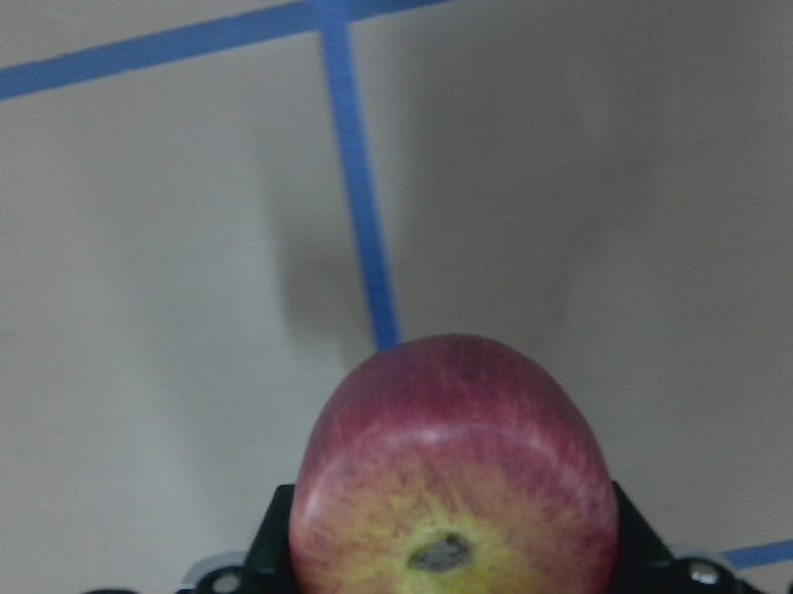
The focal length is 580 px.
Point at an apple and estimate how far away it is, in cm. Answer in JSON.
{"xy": [452, 477], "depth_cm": 11.9}
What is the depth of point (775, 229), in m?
0.211
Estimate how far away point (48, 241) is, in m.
0.208
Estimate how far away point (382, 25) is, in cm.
19.4
